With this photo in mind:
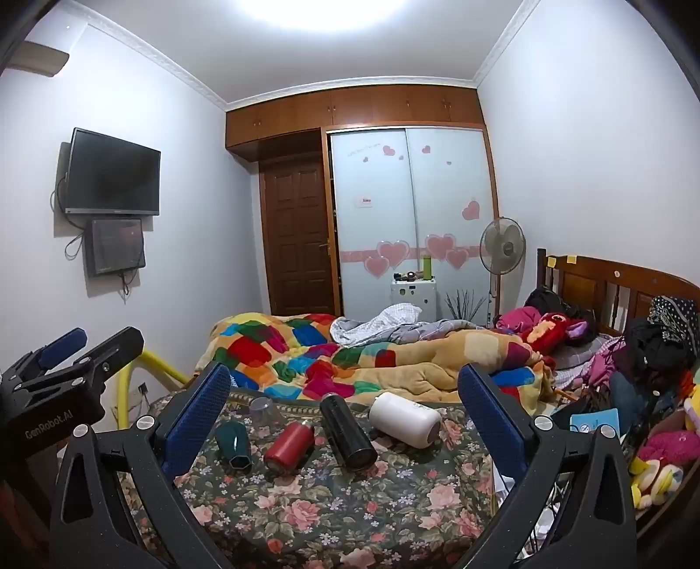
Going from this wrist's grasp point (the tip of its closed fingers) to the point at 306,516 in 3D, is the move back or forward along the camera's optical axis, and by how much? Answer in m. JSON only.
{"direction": "forward", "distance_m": 0.179}

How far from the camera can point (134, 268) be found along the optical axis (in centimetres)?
116.3

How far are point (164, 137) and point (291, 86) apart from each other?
1304 mm

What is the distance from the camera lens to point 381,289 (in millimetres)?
2349

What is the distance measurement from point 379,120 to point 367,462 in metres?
2.453

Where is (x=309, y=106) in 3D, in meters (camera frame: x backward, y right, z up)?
(-2.084, -0.293, 1.699)

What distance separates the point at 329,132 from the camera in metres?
2.127

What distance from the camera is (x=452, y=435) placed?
48.9 centimetres

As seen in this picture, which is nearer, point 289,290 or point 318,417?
point 318,417

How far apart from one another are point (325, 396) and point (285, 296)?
2.608 m

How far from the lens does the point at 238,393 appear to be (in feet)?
2.523

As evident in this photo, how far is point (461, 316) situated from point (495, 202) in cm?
107.9

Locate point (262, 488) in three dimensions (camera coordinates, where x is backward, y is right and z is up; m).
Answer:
(-0.366, -0.138, -0.348)

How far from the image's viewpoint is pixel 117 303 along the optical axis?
3.530ft

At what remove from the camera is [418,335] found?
984 mm

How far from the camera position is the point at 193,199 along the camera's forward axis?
181.8 cm

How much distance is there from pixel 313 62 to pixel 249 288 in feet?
7.614

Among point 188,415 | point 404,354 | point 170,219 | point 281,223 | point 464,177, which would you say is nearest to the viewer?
point 188,415

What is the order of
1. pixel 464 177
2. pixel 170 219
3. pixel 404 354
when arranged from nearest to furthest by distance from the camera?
pixel 404 354 → pixel 170 219 → pixel 464 177

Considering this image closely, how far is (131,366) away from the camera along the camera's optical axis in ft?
3.553

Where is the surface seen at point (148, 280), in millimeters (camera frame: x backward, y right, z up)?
(-1352, -1173, 56)

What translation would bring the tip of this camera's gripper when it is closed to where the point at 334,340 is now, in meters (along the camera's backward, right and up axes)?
(-1.105, -0.030, -0.199)

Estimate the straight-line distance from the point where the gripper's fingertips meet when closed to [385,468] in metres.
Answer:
0.401

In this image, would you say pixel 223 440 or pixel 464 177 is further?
pixel 464 177

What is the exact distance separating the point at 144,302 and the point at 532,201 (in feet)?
8.509

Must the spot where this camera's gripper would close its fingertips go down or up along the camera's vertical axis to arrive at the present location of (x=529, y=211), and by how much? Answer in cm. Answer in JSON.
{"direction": "up", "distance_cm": 59.1}
